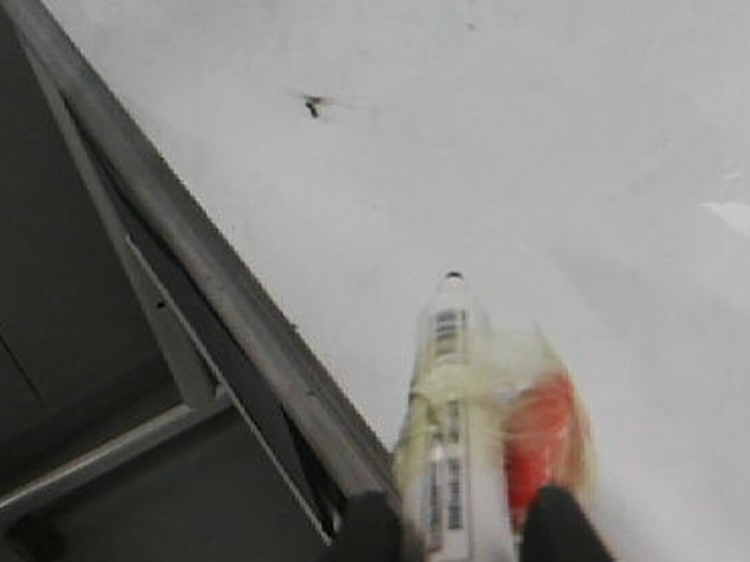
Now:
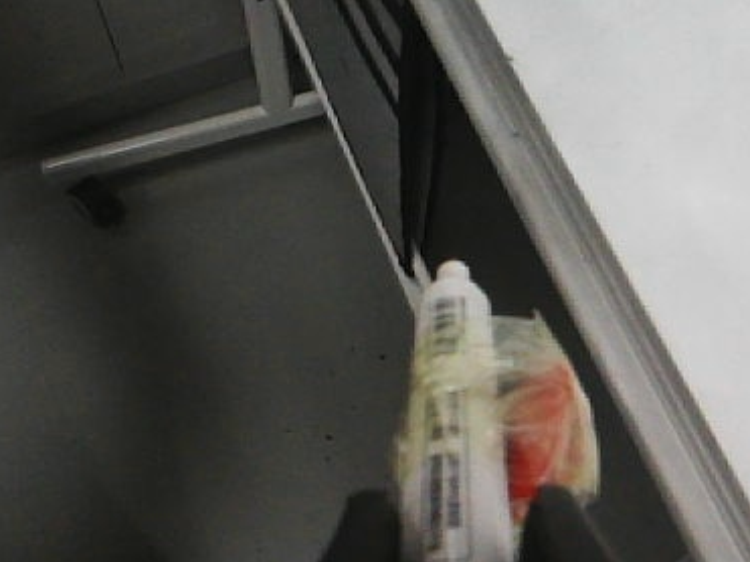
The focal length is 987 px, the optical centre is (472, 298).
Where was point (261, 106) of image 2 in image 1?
[185, 404]
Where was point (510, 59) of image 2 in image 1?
[294, 326]
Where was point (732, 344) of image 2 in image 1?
hidden
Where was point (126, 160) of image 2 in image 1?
[59, 490]
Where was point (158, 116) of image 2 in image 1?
[85, 438]
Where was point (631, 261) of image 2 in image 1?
hidden
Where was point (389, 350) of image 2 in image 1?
out of view
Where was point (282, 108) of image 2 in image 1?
[205, 400]
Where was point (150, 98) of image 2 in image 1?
[74, 422]
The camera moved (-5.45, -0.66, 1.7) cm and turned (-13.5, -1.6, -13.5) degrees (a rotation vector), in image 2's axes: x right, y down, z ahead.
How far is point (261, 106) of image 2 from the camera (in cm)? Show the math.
Match in image 1: (185, 404)
Lens distortion: small
Corrected for the turn = (185, 404) rotated by (13.5, 1.6, 13.5) degrees = (222, 105)
Disparity in x = 222 - 261 = -39 px
Pixels from centre = 222 - 472 = -250 px
Depth = (focal length × move right - pixels from centre × move ahead) / disparity = (987 × (-5.45) - (-250) × 1.7) / (-39) = (-5379.15 - (-425)) / (-39) = -4954.15 / (-39) = 127.0 cm
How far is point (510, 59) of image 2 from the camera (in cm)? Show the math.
Match in image 1: (294, 326)
Lens distortion: small
Corrected for the turn = (294, 326) rotated by (13.5, 1.6, 13.5) degrees = (344, 52)
Disparity in x = 344 - 510 = -166 px
Pixels from centre = 344 - 472 = -128 px
Depth = (focal length × move right - pixels from centre × move ahead) / disparity = (987 × (-5.45) - (-128) × 1.7) / (-166) = (-5379.15 - (-217.6)) / (-166) = -5161.55 / (-166) = 31.1 cm
